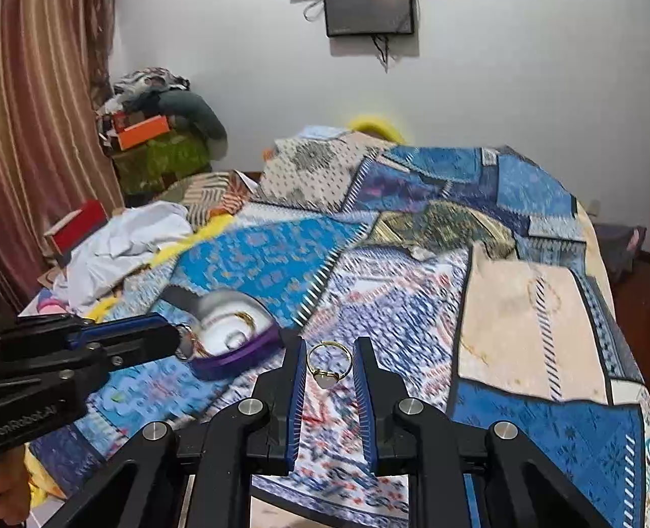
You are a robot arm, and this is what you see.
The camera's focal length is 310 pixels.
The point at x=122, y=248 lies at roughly 29.3 inches from the camera.
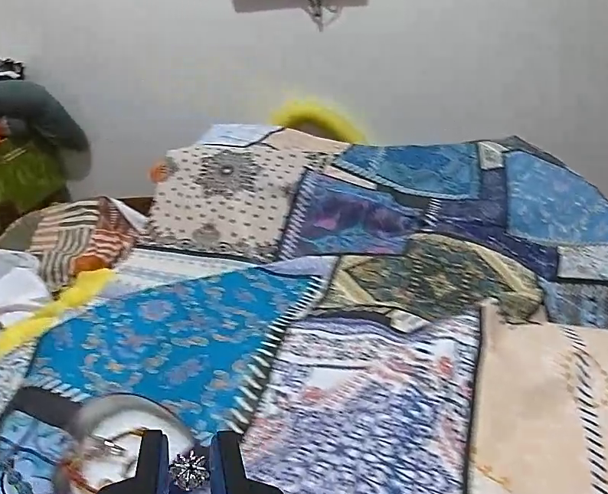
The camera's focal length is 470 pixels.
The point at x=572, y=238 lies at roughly 24.0 inches from the camera.
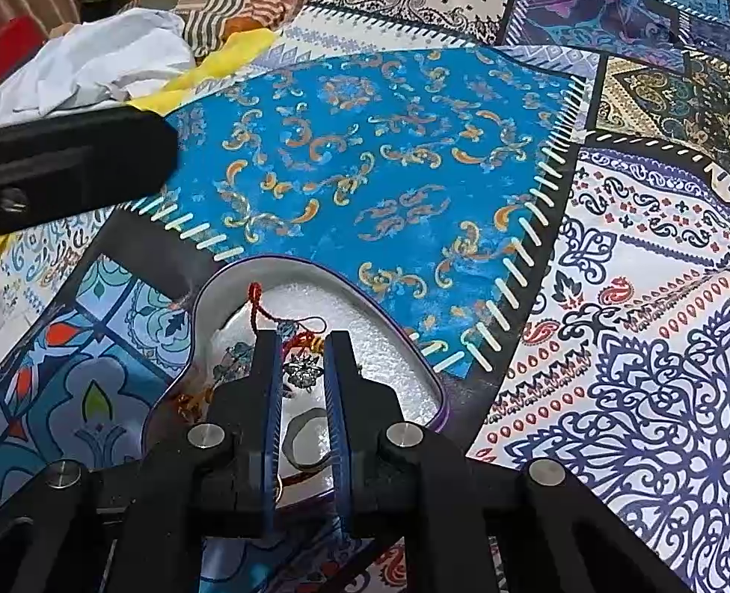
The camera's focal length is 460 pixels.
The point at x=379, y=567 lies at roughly 4.7 inches from the camera.
